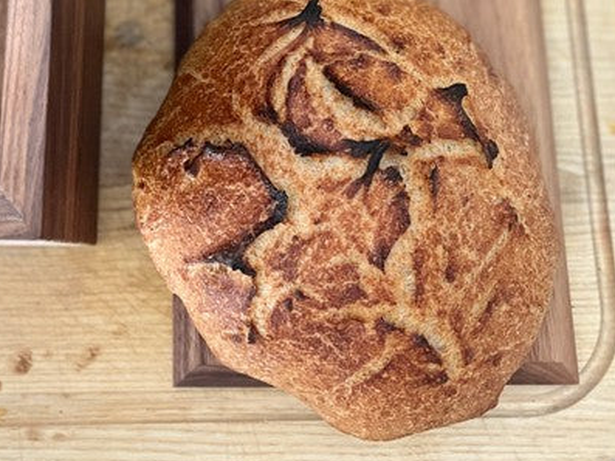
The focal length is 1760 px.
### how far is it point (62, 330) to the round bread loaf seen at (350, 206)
Estimated: 17.2 centimetres.

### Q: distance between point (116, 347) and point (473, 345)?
Straight line: 17.9 centimetres.

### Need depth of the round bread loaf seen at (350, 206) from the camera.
Depth: 80.2 centimetres.

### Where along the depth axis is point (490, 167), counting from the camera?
Close to 82.4 centimetres.

